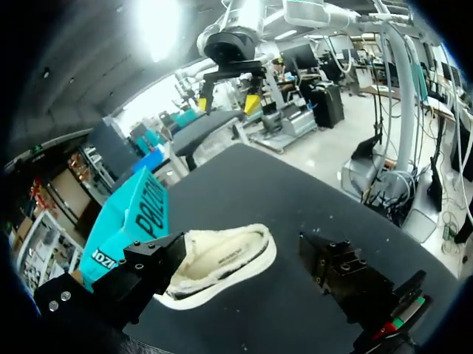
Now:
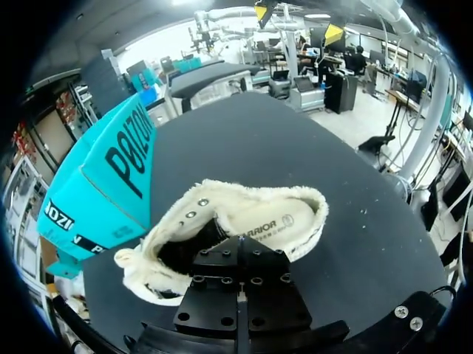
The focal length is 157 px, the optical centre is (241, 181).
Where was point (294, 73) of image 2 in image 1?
[280, 103]
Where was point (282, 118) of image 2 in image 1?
[257, 166]
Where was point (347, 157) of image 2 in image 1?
[306, 187]
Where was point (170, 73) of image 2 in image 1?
[171, 126]
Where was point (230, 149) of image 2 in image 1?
[220, 202]
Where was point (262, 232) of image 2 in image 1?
[233, 256]
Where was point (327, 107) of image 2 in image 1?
[319, 125]
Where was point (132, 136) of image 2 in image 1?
[150, 203]
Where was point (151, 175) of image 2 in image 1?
[169, 229]
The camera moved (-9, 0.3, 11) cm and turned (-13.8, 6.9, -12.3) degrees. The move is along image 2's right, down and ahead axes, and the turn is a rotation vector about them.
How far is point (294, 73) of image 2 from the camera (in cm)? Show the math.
Same point in image 1: (280, 103)
Lens distortion: too large to triangulate
Depth by eye ≈ 162.4 cm
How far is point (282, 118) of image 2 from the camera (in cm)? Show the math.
Same point in image 1: (257, 166)
Lens distortion: too large to triangulate
Depth by eye ≈ 36.3 cm
